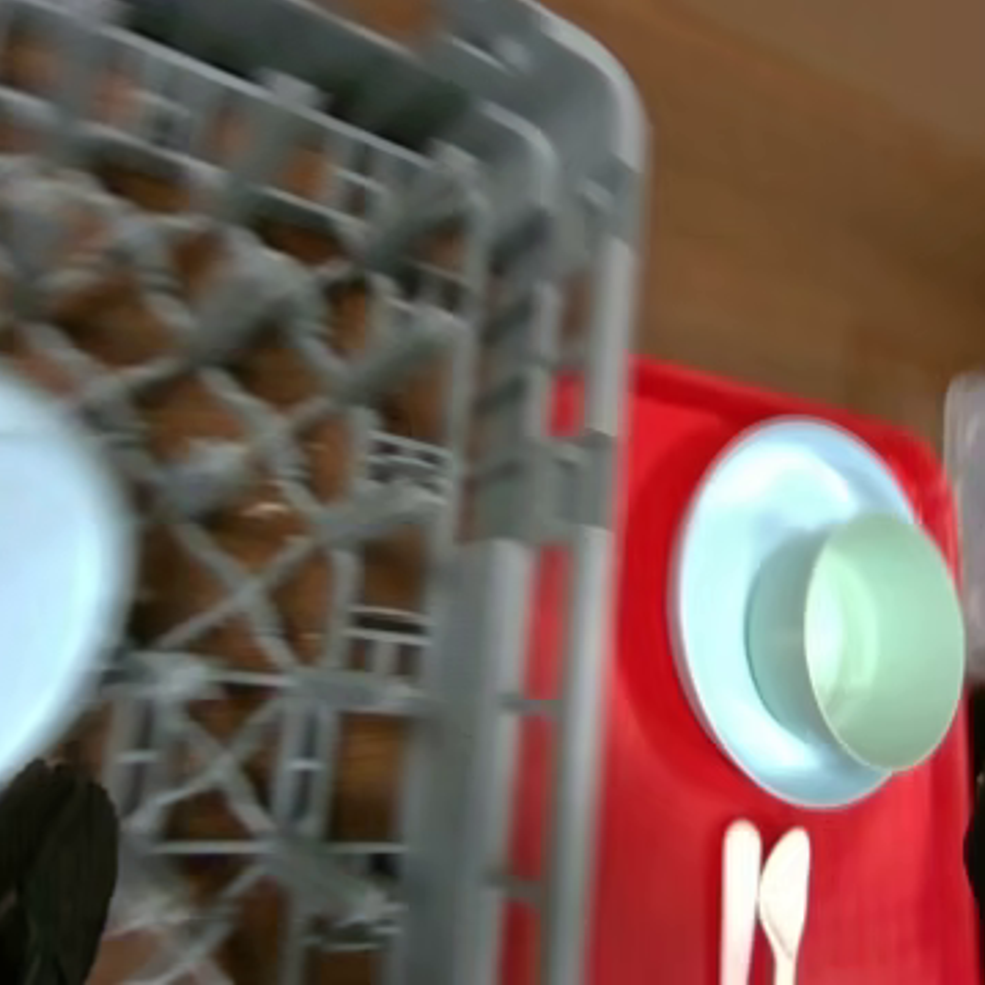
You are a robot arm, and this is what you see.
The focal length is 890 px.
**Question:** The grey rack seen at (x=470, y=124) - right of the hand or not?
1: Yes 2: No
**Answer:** 2

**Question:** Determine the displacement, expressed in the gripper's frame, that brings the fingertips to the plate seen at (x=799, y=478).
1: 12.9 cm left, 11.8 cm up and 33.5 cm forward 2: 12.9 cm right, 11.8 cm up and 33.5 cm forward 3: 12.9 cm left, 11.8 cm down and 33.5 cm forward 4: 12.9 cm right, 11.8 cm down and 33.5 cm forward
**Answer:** 4

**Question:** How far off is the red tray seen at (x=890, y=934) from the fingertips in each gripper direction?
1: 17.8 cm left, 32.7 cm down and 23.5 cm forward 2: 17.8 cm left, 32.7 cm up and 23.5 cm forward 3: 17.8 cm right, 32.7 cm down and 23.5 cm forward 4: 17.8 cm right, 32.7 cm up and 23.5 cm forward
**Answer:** 3

